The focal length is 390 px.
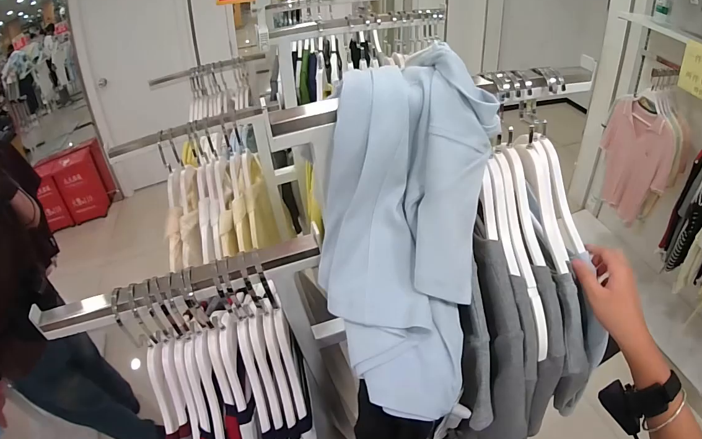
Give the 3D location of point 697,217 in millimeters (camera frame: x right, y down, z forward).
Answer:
(1251, 12, 985)

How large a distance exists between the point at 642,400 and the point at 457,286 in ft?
0.829

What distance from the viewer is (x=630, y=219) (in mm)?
1402

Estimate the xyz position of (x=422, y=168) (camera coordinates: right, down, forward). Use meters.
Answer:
(0.064, -0.046, 0.341)

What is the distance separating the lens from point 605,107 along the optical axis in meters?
1.780

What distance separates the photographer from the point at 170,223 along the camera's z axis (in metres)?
0.741

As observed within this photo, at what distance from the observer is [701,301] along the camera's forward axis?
1088mm

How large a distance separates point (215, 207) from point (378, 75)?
552 millimetres

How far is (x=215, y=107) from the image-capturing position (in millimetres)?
1139

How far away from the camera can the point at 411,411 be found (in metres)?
0.330

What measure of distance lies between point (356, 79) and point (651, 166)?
1520 mm

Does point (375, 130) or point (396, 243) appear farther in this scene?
point (396, 243)

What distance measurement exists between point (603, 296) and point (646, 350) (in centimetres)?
8.0

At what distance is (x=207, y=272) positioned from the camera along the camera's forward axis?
39.4 centimetres

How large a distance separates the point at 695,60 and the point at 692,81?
0.287 ft

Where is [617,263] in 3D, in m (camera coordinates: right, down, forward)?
(0.286, 0.054, 0.345)

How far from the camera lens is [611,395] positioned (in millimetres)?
327

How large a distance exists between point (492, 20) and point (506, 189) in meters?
3.103

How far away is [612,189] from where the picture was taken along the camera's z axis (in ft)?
4.978
